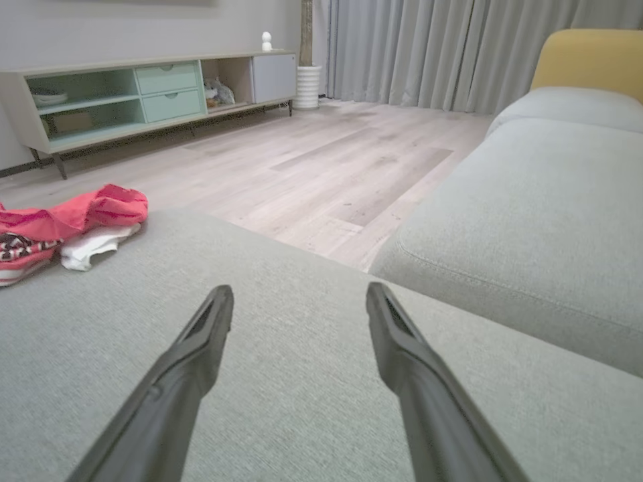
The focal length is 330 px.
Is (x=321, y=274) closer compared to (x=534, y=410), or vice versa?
(x=534, y=410)

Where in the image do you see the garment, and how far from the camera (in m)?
(21, 242), 0.331 m

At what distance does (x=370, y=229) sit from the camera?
1.238 m

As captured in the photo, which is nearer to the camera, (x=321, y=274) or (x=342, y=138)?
(x=321, y=274)

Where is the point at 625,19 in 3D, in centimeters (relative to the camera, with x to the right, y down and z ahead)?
(220.2, -160.8, 253.5)

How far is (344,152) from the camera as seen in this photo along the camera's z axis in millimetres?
2090

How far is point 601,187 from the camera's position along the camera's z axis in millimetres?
609

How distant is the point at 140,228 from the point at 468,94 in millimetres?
3501

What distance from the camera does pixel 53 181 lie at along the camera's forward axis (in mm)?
1627

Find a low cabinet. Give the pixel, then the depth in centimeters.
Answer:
(147,93), 188.7 centimeters

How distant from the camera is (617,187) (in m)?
0.611

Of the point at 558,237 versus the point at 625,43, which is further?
the point at 625,43

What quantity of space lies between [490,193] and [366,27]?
3553 millimetres

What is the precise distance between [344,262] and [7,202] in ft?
5.169

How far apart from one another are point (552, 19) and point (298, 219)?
2.899 m

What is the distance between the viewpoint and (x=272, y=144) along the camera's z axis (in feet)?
7.280

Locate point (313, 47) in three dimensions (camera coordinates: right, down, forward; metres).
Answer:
(-0.087, -1.826, 3.260)

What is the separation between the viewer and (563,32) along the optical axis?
7.499 ft

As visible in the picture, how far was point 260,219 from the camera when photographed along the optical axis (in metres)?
1.290
